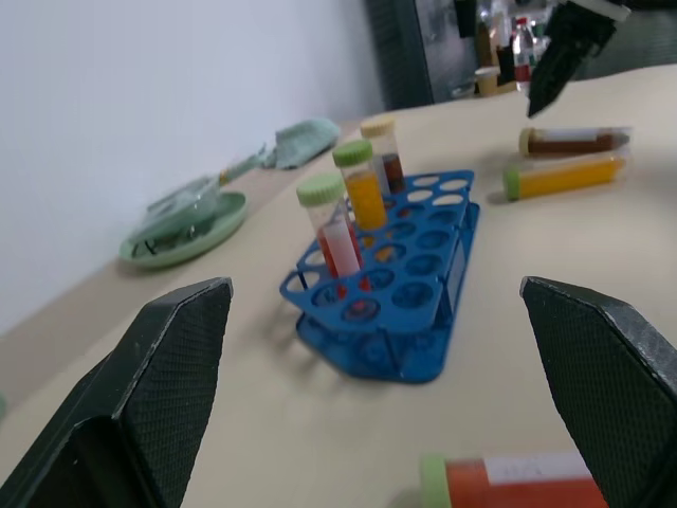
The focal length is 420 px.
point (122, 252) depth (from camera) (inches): 22.4
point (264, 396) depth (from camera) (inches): 11.5
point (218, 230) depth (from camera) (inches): 21.7
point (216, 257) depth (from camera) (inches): 20.7
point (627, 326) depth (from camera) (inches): 2.6
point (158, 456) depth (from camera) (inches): 2.5
